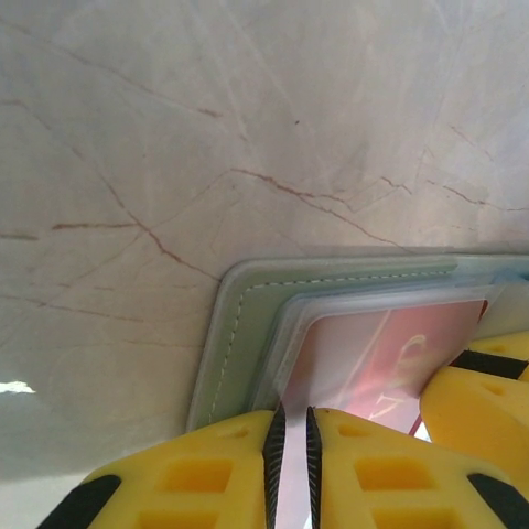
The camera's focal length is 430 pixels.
Input: How far off are the gripper fingertips from the red credit card at pixel (x=384, y=353)? Answer in cm.
Output: 2.6 cm
